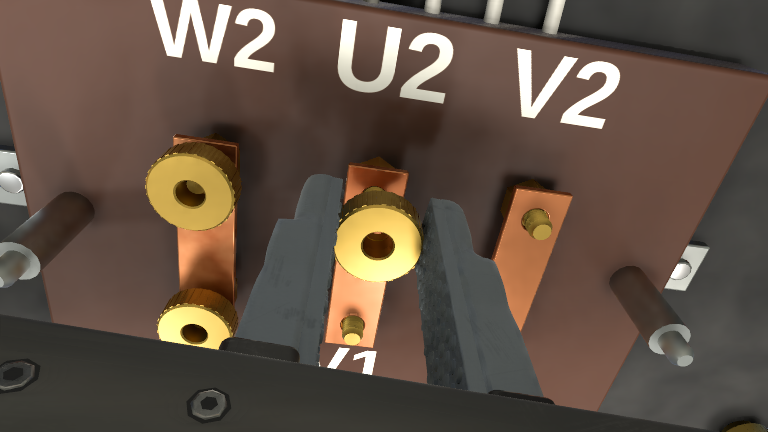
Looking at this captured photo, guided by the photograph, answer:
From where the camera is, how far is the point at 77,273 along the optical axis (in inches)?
7.77

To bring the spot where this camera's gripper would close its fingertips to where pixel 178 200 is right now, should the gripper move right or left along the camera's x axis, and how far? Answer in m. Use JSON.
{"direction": "left", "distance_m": 0.061}

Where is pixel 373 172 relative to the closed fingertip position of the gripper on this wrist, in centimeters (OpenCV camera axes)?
(-0.2, -1.4, 1.0)

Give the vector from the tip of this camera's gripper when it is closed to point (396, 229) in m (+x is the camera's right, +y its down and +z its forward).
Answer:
(0.005, 0.004, -0.013)

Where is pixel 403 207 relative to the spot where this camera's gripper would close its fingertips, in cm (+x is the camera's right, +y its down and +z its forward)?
(0.7, -0.2, -1.4)

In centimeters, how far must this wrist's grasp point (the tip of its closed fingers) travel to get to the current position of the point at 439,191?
3.7

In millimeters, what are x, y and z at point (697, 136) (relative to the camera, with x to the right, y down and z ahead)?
(108, -27, 172)

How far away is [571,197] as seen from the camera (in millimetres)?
168

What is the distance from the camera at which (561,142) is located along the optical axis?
6.79 inches

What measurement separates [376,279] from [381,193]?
0.085 feet

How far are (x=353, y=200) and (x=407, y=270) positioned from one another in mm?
26

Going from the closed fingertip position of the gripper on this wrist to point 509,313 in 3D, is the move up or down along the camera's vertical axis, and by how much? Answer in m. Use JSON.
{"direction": "down", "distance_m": 0.021}

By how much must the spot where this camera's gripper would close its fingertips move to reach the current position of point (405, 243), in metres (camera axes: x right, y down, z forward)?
(0.007, 0.008, -0.011)

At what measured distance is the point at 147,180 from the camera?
0.15 metres

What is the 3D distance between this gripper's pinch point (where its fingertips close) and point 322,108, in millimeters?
42

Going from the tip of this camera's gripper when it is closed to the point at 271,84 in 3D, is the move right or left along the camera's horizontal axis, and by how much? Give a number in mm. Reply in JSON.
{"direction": "left", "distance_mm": 35}

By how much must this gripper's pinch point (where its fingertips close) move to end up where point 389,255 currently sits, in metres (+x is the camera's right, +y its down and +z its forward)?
(0.003, 0.011, -0.009)

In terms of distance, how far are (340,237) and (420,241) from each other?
0.02 meters

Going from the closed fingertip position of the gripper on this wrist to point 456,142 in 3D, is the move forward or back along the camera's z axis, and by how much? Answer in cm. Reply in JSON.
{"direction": "forward", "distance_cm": 1.9}

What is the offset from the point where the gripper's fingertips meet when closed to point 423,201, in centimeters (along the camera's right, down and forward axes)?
(1.6, -0.5, 3.1)
